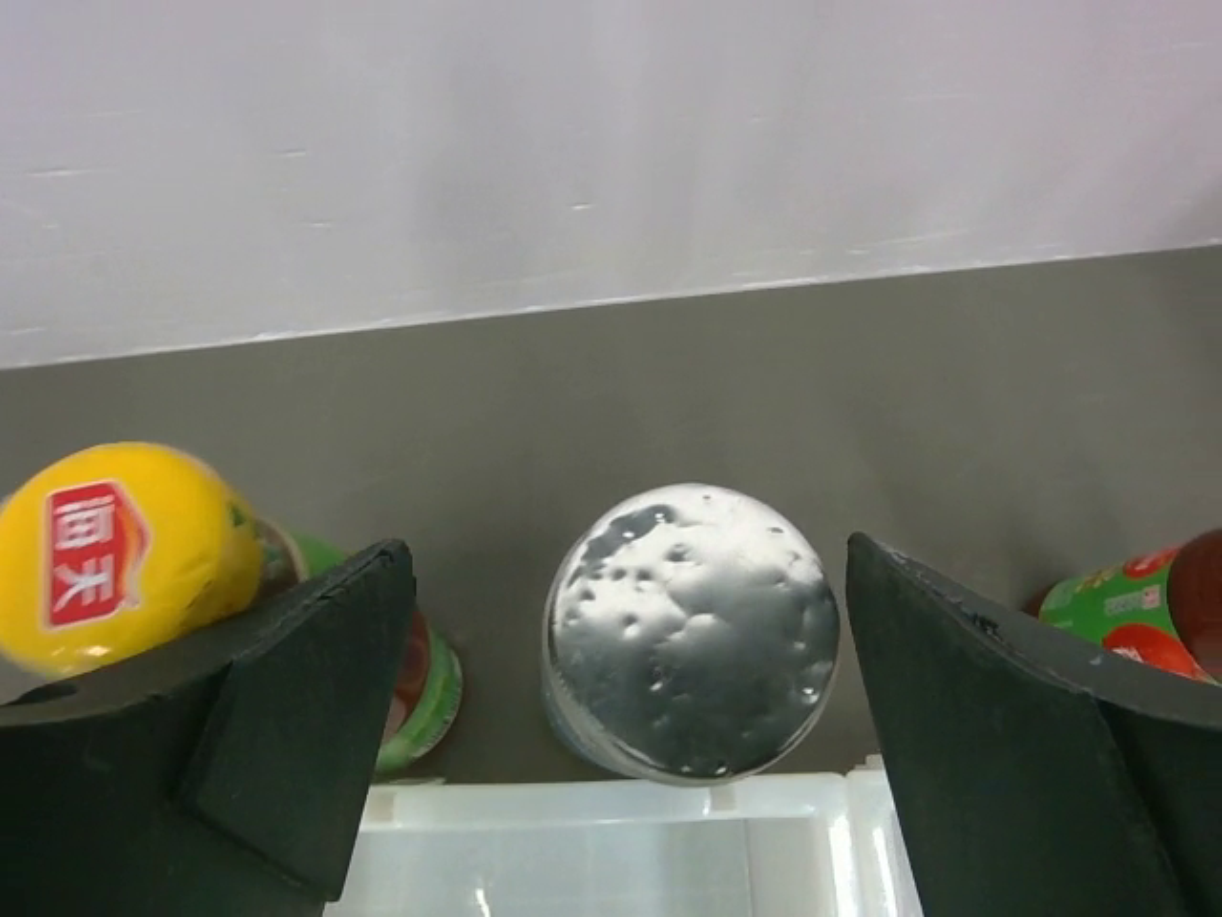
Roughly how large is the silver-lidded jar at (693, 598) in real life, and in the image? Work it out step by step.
Real size ≈ 5.7 cm
Edge pixels: (678, 784), (703, 485)
Size in pixels = sqrt((703 - 678)^2 + (784 - 485)^2) = 300 px
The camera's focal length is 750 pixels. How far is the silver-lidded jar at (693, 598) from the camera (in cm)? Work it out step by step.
Depth = focal length * real size / size in pixels = 750 * 5.7 / 300 = 14.2 cm
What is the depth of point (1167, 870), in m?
0.062
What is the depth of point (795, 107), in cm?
25.6
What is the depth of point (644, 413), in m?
0.323
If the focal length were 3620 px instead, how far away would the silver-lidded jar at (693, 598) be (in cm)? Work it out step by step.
Depth = focal length * real size / size in pixels = 3620 * 5.7 / 300 = 68.8 cm
